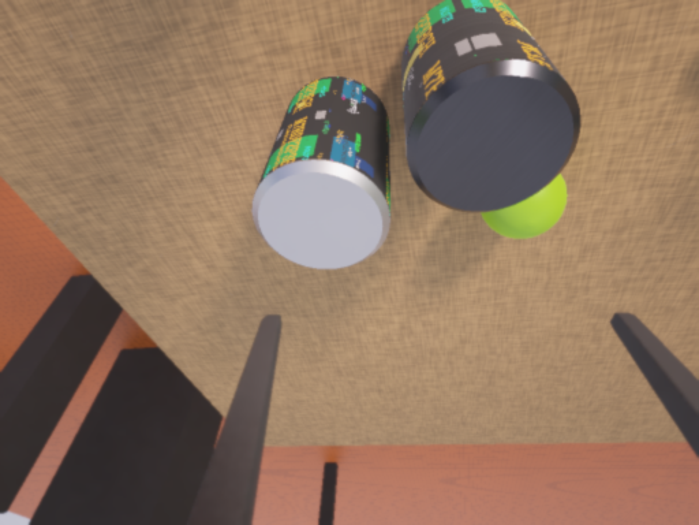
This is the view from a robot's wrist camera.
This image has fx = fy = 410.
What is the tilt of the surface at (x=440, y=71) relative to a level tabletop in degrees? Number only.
90
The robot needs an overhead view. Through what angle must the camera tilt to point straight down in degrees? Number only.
45
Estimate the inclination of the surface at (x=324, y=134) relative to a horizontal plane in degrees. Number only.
90
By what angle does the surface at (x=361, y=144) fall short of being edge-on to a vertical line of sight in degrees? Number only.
0
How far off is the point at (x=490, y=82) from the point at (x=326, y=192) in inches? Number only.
3.4
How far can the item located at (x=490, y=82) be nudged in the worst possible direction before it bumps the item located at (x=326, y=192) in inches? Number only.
0.7
